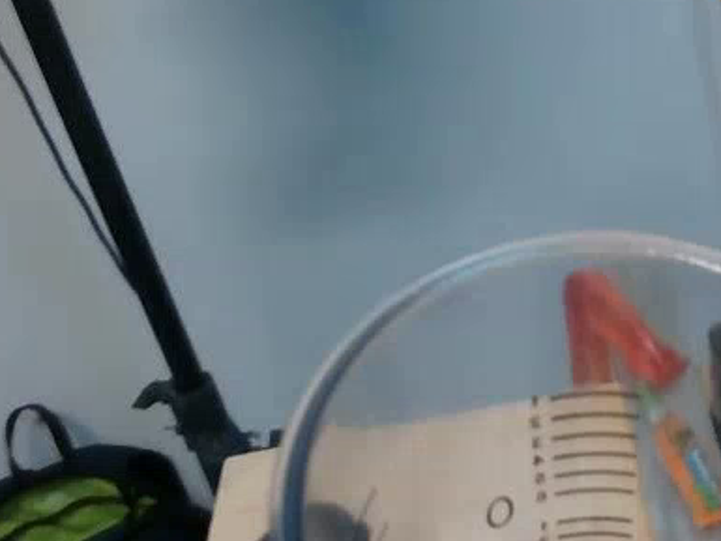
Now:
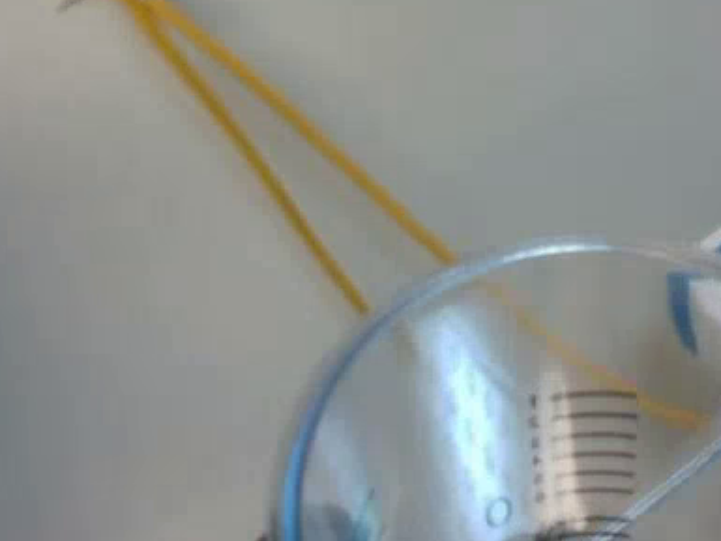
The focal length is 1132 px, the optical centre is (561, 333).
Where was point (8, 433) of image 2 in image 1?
[406, 52]
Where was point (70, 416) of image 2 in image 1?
[456, 59]
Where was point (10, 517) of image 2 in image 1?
[377, 127]
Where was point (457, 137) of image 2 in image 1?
out of view
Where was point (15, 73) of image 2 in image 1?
out of view
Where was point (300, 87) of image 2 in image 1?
out of view
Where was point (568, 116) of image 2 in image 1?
out of view
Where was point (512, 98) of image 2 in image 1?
out of view
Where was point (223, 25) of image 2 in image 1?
out of view
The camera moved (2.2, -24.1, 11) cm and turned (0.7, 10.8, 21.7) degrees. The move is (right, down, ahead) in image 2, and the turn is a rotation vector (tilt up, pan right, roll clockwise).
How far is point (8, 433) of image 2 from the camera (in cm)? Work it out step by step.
In image 1: (406, 52)
Lens distortion: small
With the camera's turn undone = (406, 52) rotated by (-0.7, -10.8, -21.7) degrees = (89, 174)
Parallax in y = 174 - 433 = -259 px
Pixels from centre = 174 - 333 = -159 px
Depth = (focal length × move down - pixels from centre × move ahead) / parallax = (1132 × (-24.1) - (-159) × 11) / (-259) = (-27281.2 - (-1749)) / (-259) = -25532.2 / (-259) = 98.6 cm
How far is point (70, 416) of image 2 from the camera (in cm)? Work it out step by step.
In image 1: (456, 59)
Lens distortion: small
With the camera's turn undone = (456, 59) rotated by (-0.7, -10.8, -21.7) degrees = (143, 163)
Parallax in y = 163 - 416 = -253 px
Pixels from centre = 163 - 333 = -170 px
Depth = (focal length × move down - pixels from centre × move ahead) / parallax = (1132 × (-24.1) - (-170) × 11) / (-253) = (-27281.2 - (-1870)) / (-253) = -25411.2 / (-253) = 100.4 cm
